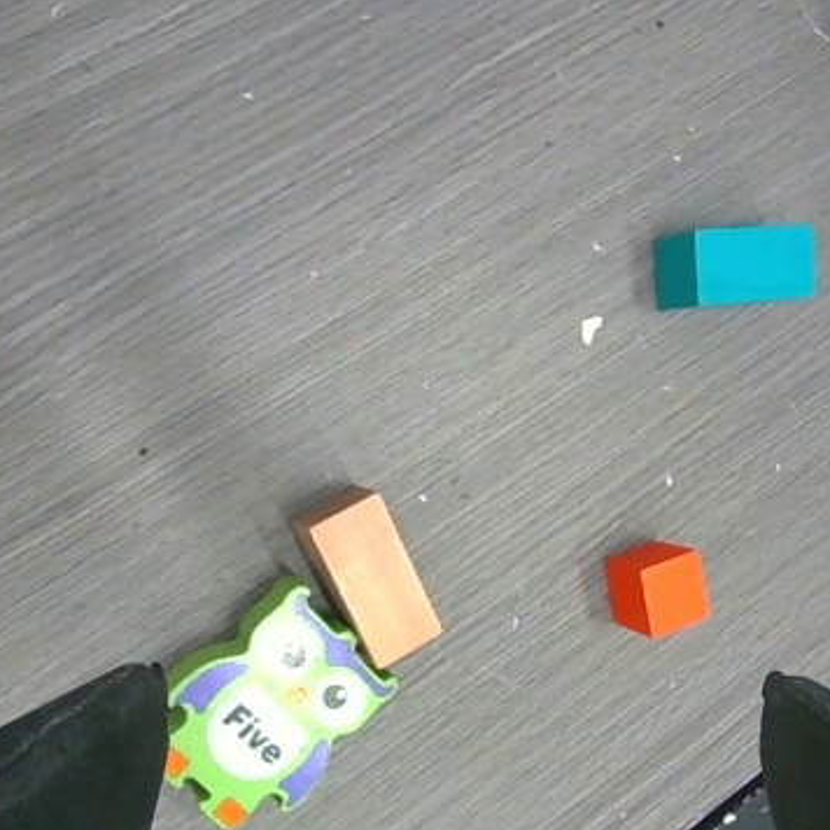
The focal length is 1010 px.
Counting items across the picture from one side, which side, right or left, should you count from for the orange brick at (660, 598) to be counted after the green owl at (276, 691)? Left.
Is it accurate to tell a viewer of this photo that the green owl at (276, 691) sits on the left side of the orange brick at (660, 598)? Yes.
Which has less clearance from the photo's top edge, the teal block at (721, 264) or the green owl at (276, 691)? The teal block.
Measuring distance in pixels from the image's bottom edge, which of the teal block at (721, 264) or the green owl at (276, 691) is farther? The teal block.
